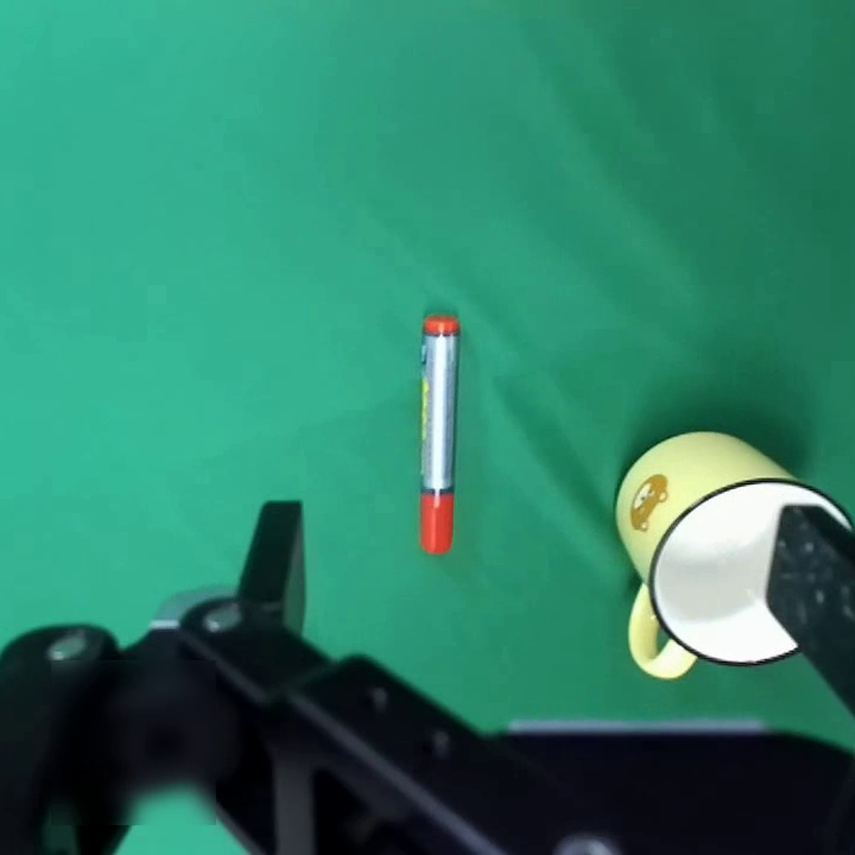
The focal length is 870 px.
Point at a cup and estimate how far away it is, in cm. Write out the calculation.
Location: (704, 494)
Edge pixels: (725, 435), (748, 666)
Span in pixels = √((748 - 725)² + (666 - 435)²) = 232 px
Real span ≈ 11.3 cm
Depth = focal length × real span / span in pixels = 870 × 11.3 / 232 = 42.4 cm
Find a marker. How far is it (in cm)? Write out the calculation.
Location: (441, 324)
Edge pixels: (434, 552), (441, 315)
Span in pixels = √((441 - 434)² + (552 - 315)²) = 237 px
Real span ≈ 13.0 cm
Depth = focal length × real span / span in pixels = 870 × 13.0 / 237 = 47.7 cm
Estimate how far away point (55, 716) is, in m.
0.10
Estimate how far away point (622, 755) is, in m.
0.09
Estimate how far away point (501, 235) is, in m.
0.43
